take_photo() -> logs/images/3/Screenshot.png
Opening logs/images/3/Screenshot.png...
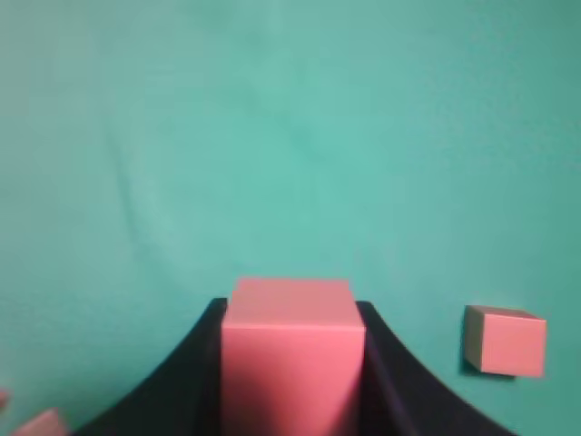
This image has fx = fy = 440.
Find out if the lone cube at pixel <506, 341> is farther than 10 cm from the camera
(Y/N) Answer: Y.
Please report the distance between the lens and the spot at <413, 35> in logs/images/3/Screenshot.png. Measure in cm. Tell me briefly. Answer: 26.4 cm, roughly.
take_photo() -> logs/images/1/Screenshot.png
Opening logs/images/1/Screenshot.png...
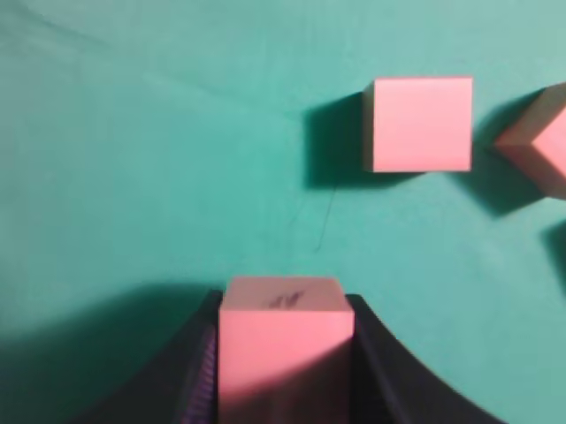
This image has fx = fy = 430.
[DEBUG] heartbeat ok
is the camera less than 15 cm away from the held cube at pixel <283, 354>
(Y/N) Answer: Y.
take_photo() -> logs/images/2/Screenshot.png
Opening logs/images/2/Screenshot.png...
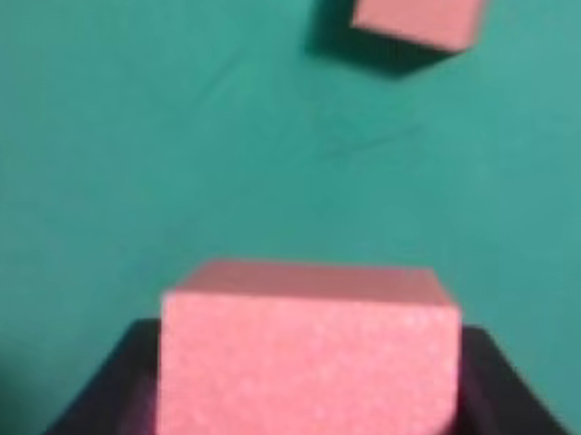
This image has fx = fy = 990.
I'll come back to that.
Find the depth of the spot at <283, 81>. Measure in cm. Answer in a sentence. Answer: It's 30.3 cm away.
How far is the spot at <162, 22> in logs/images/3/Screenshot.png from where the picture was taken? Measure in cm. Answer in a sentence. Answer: I'd say 27.7 cm.
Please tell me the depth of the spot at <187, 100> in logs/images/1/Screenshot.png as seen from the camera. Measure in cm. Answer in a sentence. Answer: The camera is 17.7 cm from the spot at <187, 100> in logs/images/1/Screenshot.png.
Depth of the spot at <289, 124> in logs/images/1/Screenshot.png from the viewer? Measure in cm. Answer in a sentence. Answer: It's roughly 17.5 cm from the lens.
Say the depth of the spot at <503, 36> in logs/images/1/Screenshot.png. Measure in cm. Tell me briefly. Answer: 16.7 cm from the camera.
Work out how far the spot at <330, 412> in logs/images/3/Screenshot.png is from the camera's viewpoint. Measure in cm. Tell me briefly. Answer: Around 9.7 cm.
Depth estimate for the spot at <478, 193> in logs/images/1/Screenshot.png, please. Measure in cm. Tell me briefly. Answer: 17.2 cm, roughly.
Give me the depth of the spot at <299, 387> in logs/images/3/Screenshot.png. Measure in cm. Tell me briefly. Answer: About 9.6 cm from the camera.
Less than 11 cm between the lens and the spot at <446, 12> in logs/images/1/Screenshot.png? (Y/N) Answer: N.
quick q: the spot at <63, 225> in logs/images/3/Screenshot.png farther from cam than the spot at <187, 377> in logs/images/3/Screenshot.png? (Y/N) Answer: Y.
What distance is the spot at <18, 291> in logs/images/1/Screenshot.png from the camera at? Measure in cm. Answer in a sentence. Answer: The camera is 18.6 cm from the spot at <18, 291> in logs/images/1/Screenshot.png.
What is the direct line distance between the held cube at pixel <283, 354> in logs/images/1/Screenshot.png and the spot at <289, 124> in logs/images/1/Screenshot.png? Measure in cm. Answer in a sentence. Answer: I get 9.9 cm.
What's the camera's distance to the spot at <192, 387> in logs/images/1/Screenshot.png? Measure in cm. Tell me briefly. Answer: Roughly 8.1 cm from the viewpoint.
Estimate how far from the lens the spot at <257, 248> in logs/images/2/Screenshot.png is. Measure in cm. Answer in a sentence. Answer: I'd estimate 31.6 cm.
